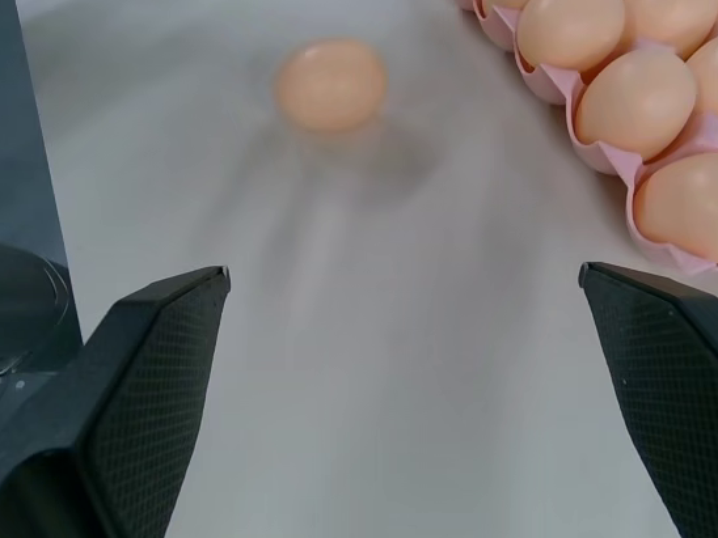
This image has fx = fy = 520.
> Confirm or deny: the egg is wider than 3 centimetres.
Yes.
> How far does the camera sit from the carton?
The camera is 20.1 centimetres from the carton.
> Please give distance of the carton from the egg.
Best guess: 15.0 centimetres.
